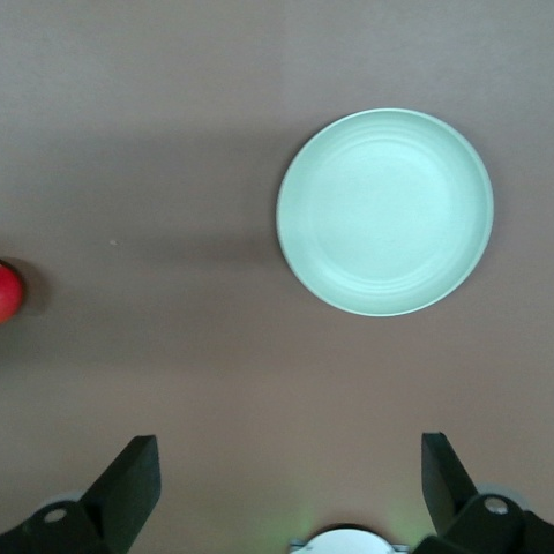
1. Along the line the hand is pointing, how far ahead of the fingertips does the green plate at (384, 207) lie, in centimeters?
The green plate at (384, 207) is 33.1 centimeters ahead.
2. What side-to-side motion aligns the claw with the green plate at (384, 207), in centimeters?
8.4 centimeters to the right or so.
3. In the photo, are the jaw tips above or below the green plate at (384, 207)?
In the photo, the jaw tips are below the green plate at (384, 207).
